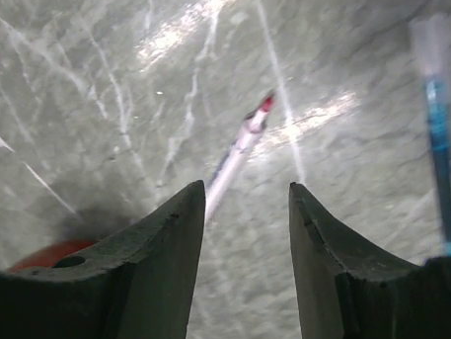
For the white pen at <237, 147> to end up at the blue pen at <440, 132>, does it shift right or left? -> right
Would the gripper fingertips overshoot the blue pen at <440, 132> given a forward move of 3 cm? -> no
Will the fingertips go beyond the white pen at <237, 147> if the gripper is pushed forward 9.5 cm? -> yes
